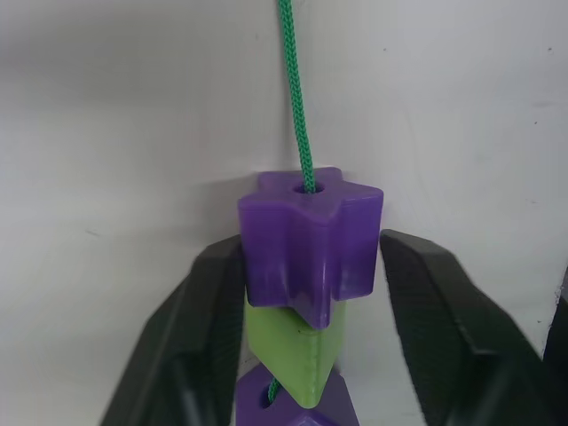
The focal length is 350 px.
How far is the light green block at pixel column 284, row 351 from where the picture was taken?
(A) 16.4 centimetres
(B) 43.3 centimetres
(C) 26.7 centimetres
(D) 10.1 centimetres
D

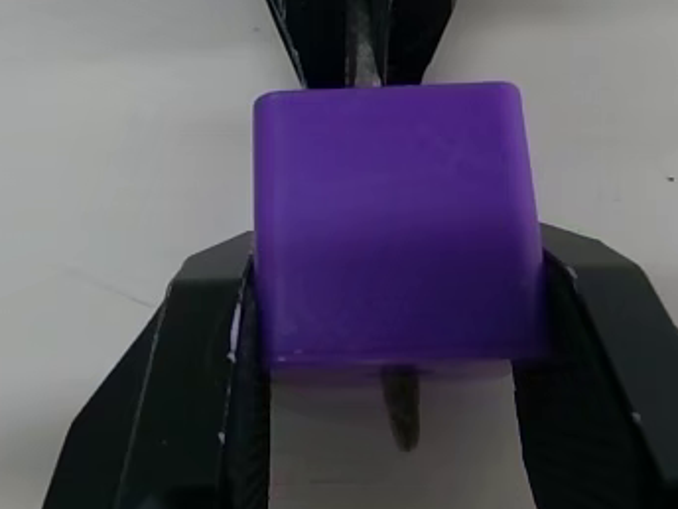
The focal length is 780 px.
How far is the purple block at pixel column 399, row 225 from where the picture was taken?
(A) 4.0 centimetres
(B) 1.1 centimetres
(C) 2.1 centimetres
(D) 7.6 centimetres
D

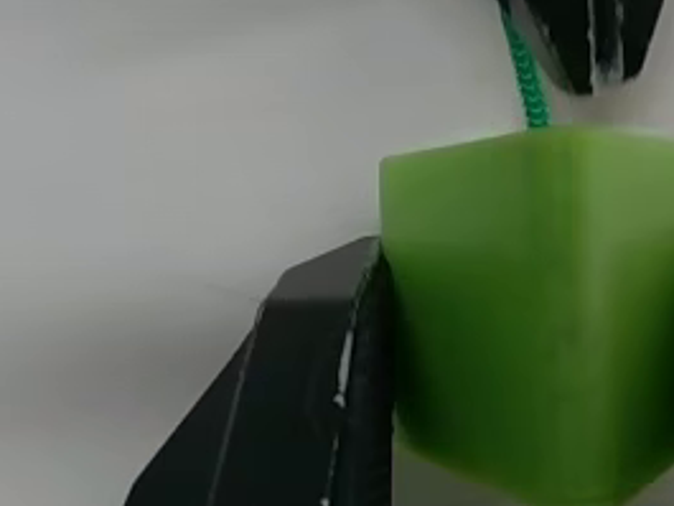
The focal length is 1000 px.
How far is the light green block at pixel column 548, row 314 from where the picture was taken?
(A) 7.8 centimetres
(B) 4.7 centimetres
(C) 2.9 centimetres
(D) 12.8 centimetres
A

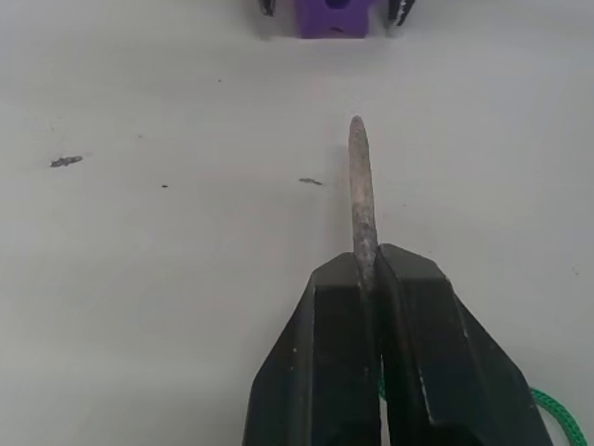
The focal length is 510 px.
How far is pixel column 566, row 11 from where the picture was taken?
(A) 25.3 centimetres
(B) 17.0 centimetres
B

